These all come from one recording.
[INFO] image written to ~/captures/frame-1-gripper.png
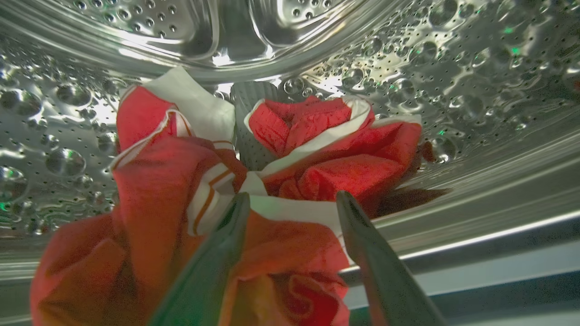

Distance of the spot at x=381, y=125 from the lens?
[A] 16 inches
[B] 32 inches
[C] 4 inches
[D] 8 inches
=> [D]
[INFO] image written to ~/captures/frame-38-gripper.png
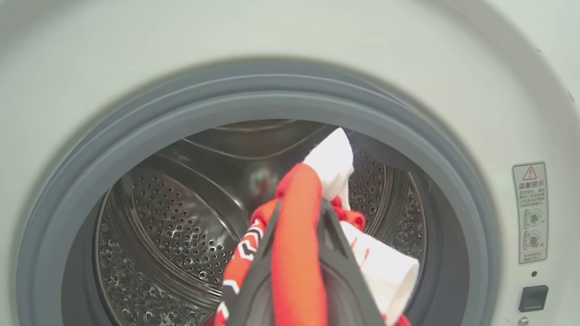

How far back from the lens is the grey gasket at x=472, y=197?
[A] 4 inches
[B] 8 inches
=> [B]
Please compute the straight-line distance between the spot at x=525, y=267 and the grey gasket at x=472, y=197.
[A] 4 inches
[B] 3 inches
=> [B]
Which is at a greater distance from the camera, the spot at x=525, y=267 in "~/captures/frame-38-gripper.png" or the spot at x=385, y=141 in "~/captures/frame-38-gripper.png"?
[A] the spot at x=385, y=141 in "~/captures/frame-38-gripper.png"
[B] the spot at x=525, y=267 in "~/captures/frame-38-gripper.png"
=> [B]
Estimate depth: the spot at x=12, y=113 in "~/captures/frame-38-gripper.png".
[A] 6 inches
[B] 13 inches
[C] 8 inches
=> [A]
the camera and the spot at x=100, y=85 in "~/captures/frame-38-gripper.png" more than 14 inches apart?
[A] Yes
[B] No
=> [B]
